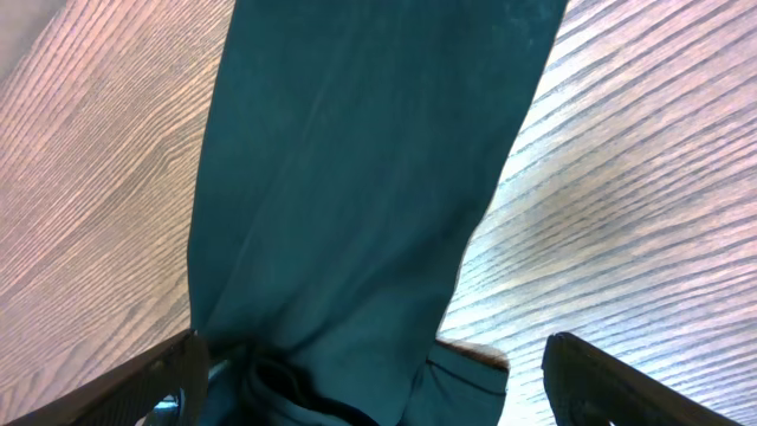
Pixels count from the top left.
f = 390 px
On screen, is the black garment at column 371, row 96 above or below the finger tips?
above
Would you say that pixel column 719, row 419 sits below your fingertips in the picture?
yes
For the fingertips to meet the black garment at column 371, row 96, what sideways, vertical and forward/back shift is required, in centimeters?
left: 0.3 cm; up: 3.5 cm; forward: 18.7 cm
